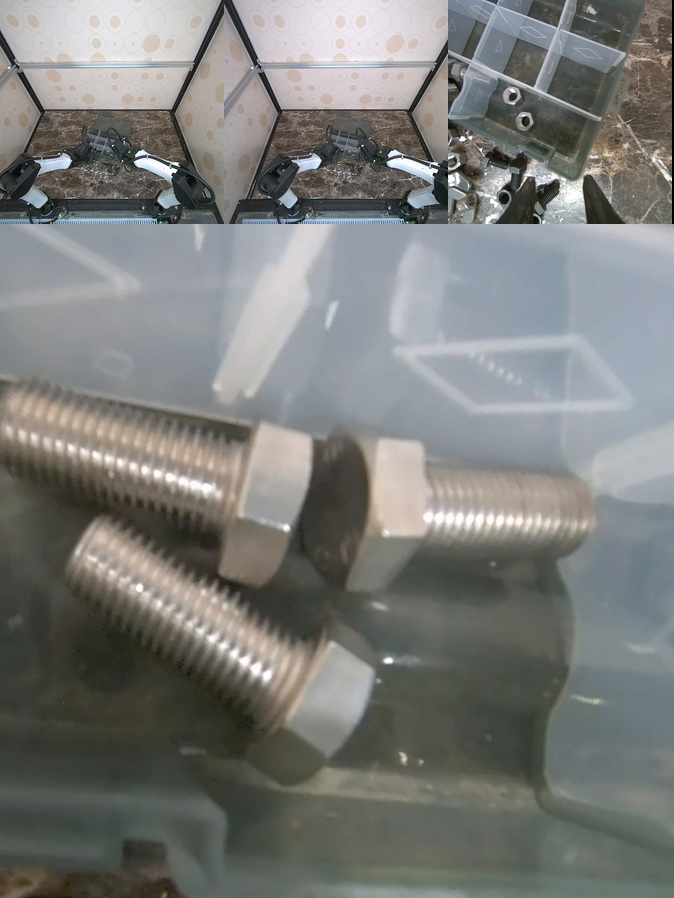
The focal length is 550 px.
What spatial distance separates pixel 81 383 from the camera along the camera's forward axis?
89 mm

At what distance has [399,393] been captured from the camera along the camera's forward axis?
0.092 metres

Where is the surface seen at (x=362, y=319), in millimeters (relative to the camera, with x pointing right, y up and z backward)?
(2, 28, -75)

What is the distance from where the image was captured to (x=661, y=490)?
0.362 feet

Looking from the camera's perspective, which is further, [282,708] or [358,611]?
[358,611]

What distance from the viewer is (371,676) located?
0.085m

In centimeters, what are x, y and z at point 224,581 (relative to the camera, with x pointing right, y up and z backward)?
(-2.0, -0.3, -9.4)

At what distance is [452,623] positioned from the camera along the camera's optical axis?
120 millimetres

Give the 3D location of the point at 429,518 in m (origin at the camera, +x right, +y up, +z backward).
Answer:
(0.014, 0.006, -0.100)

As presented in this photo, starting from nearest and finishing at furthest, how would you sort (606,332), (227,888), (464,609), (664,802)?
(227,888) < (606,332) < (664,802) < (464,609)

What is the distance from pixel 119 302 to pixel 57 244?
0.44 inches

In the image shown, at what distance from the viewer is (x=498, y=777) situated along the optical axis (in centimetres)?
12.0

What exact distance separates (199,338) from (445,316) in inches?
1.22

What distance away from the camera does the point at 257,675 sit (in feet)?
0.276

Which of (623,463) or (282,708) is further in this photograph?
(623,463)

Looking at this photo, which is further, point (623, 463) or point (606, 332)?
point (623, 463)

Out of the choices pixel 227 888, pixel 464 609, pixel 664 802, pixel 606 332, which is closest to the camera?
pixel 227 888

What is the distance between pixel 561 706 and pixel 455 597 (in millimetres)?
28

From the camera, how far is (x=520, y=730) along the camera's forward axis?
12.3 centimetres

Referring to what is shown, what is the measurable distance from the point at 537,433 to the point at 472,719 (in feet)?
0.169

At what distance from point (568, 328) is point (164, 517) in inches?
2.29

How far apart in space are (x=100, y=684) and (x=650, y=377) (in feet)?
0.298

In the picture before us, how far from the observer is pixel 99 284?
66 mm
